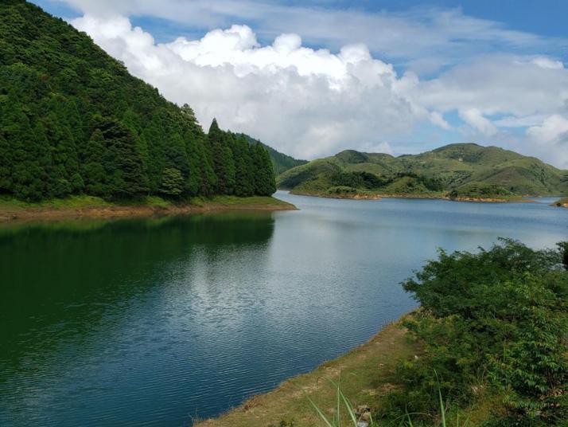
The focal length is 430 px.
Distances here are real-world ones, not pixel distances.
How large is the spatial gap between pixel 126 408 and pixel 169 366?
3.94 metres

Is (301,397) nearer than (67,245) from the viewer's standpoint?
Yes

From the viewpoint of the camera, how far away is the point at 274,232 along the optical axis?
75.2 meters

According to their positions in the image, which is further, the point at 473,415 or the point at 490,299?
the point at 490,299

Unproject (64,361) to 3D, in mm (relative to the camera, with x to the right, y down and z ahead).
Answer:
(-10504, 7047, 20750)

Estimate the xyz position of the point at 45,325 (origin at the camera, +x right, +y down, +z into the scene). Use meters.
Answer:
(-13.91, 6.52, 25.36)

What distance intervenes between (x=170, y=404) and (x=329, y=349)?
9.76 metres

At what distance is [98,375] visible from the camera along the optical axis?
767 inches

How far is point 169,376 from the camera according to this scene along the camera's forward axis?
65.1 ft

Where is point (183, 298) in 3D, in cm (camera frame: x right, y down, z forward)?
(-762, 642, 3291)

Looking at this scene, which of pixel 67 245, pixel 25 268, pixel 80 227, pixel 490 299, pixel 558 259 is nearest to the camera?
pixel 490 299

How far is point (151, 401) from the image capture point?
57.7 ft

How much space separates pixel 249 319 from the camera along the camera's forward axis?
1113 inches

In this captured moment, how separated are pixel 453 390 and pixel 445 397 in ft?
2.51

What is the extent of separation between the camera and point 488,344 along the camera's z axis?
15.8 metres

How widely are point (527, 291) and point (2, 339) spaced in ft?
80.4

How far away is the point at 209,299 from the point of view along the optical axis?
3272cm

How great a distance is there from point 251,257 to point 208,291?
1618 cm

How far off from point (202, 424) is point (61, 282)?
25157 millimetres

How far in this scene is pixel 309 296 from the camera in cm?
3494

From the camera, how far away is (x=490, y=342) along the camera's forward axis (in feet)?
52.1

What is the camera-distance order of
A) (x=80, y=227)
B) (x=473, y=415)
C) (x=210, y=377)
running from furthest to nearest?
(x=80, y=227), (x=210, y=377), (x=473, y=415)

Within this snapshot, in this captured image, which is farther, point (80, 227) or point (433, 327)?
point (80, 227)
